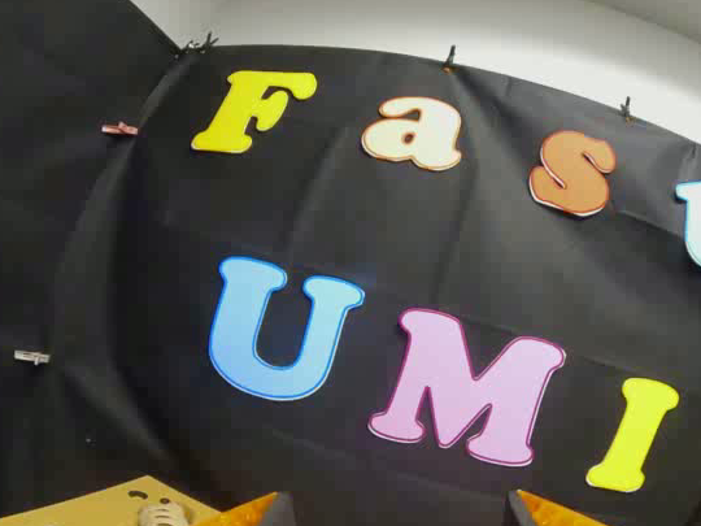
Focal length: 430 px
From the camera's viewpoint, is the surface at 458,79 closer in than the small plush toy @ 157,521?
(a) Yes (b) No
(b) No
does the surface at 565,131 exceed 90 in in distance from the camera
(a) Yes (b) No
(b) No
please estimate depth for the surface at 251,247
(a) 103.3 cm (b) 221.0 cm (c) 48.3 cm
(a) 103.3 cm
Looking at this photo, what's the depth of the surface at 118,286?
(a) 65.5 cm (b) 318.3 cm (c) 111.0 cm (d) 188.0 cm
(c) 111.0 cm
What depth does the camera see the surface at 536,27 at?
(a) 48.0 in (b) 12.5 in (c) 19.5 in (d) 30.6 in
(a) 48.0 in
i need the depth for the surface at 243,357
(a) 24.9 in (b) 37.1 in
(b) 37.1 in
